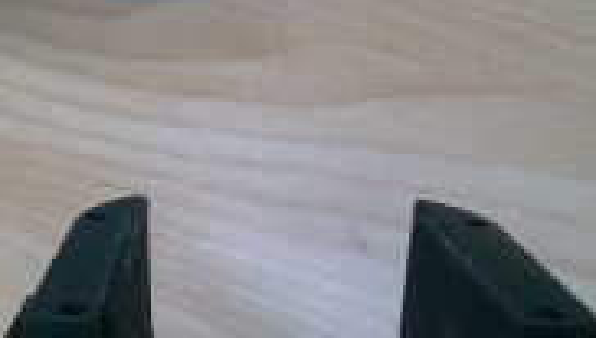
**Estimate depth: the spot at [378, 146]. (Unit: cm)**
Maybe 17.3 cm.

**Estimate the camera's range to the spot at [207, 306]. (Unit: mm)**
152 mm, roughly.

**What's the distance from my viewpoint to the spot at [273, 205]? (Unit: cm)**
16.6 cm, roughly.

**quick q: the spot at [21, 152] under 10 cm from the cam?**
no

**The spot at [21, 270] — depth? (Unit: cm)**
The spot at [21, 270] sits about 16.4 cm away.

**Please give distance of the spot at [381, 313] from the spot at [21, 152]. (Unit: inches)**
Approximately 4.2 in.

